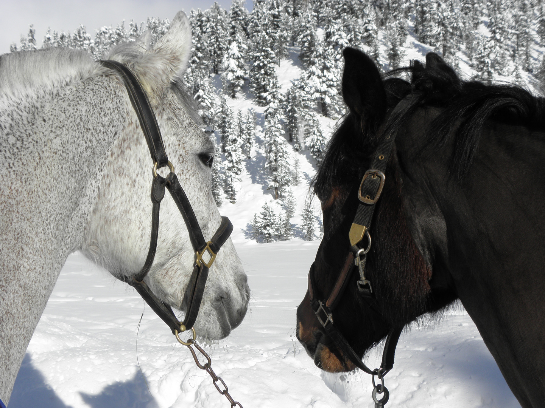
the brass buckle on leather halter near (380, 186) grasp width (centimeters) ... 4
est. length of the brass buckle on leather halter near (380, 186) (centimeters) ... 6
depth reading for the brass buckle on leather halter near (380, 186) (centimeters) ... 67
